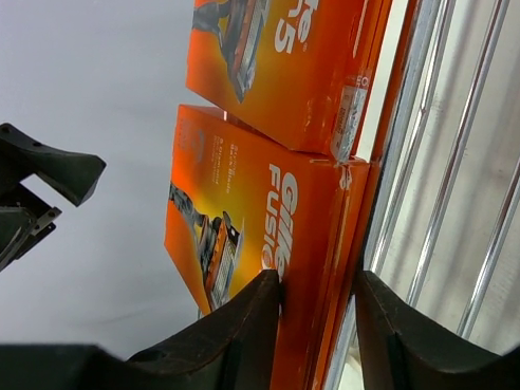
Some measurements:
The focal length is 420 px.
Query: Is the gripper pointing at the orange box at pixel (255, 206) tightly enough, meaning within 9 millimeters?
Result: Nope.
Query: Distance of the orange box at pixel (255, 206) from the lens?
Result: 160 millimeters.
